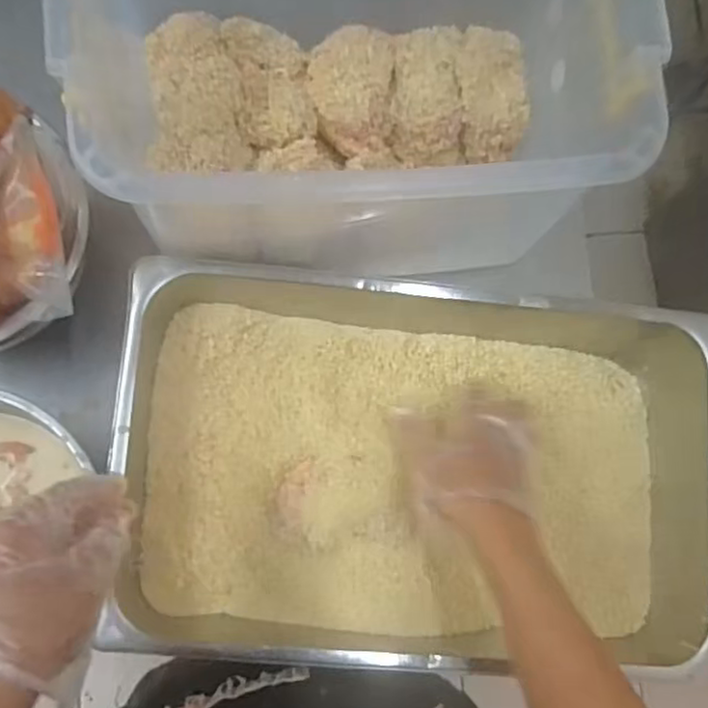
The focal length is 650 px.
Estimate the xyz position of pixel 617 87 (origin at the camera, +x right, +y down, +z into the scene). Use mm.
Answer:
(207, -205, 544)

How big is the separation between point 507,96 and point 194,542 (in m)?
0.525

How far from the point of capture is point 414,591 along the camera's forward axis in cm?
56.7

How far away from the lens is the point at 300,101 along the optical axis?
62.8cm

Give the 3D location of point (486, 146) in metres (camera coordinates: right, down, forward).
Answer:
(0.132, -0.203, 0.683)

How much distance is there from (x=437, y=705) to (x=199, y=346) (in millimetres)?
370

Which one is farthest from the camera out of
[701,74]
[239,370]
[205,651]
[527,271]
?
[701,74]

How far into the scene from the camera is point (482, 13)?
649 mm

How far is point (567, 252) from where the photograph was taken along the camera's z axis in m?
0.722

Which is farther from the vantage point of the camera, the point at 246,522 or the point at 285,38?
the point at 285,38

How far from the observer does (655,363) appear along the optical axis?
654 mm

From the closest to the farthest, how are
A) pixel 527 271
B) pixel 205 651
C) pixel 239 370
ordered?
pixel 205 651 < pixel 239 370 < pixel 527 271

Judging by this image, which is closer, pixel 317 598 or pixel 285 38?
pixel 317 598

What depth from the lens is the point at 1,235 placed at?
53.0 cm

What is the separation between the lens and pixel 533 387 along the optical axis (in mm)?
653

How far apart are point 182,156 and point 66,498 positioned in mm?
322

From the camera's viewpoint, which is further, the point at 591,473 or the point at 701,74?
the point at 701,74

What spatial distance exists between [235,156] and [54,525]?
369mm

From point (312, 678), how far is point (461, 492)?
7.66 inches

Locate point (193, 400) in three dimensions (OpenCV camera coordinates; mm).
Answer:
(-148, 46, 594)

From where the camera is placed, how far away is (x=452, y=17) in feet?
2.143

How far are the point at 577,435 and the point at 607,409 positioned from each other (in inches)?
1.57

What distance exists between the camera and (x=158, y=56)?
0.629m
